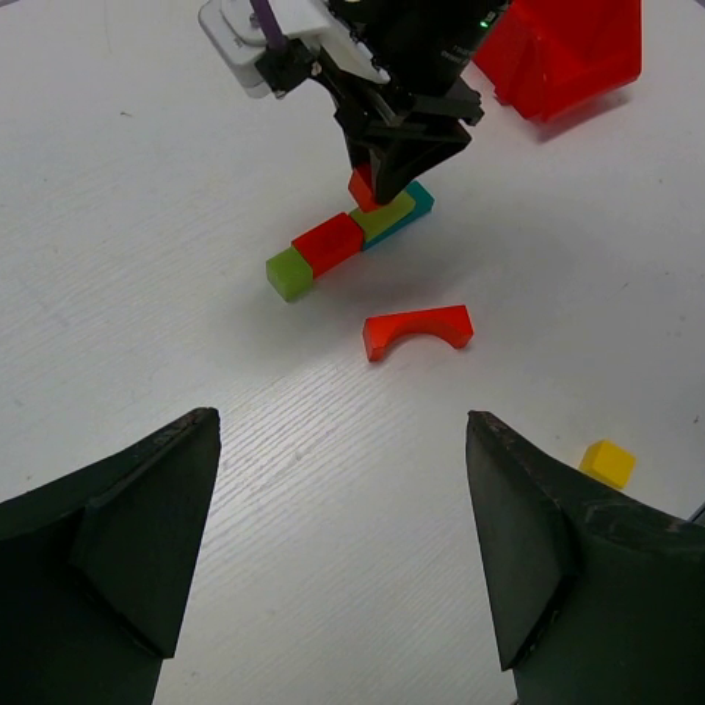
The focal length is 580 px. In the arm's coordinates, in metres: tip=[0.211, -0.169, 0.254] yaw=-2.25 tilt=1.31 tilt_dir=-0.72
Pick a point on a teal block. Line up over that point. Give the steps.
Teal block: pixel (422, 197)
Going straight down, the gripper lands at: (302, 539)
Offset right in the image ≈ 0.085 m
Offset up in the image ≈ 0.266 m
Image right, in the arm's axes = (cos(yaw), sin(yaw)) = (cos(-2.25), sin(-2.25)) = (-0.628, -0.778)
Image up, in the arm's axes = (-sin(yaw), cos(yaw)) = (0.778, -0.628)
Move = offset right · image right + offset up · image up = 0.085 · (-0.628, -0.778) + 0.266 · (0.778, -0.628) = (0.154, -0.233) m
Goal = tip + move = (0.211, -0.169) + (0.154, -0.233) = (0.365, -0.402) m
Length of the move = √(0.154² + (-0.233)²) = 0.279 m
Lined up to begin with (within 0.02 m)? 0.279 ≥ 0.02, so no
